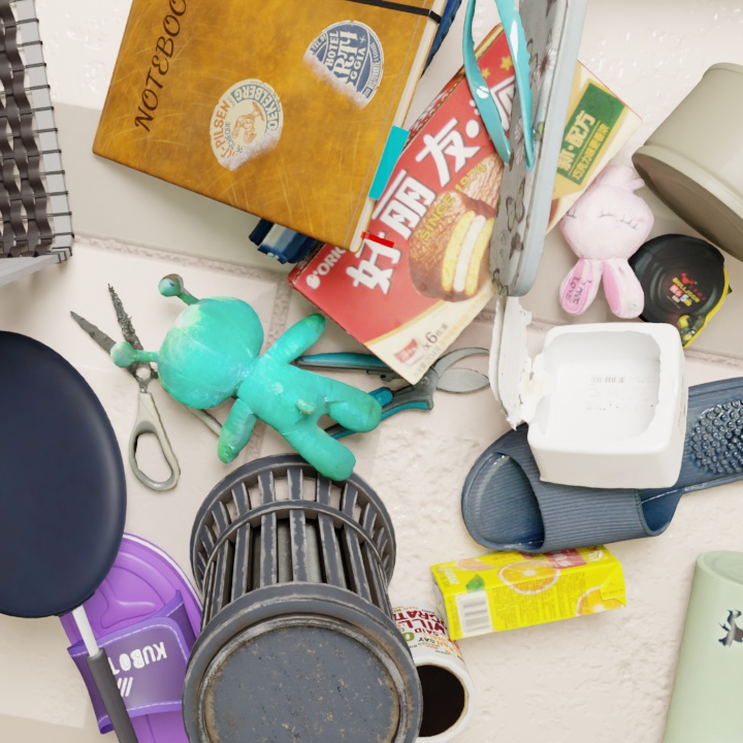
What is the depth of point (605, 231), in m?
0.644
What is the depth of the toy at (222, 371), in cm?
67.9
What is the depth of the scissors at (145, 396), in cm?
72.4
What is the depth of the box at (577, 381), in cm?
63.6
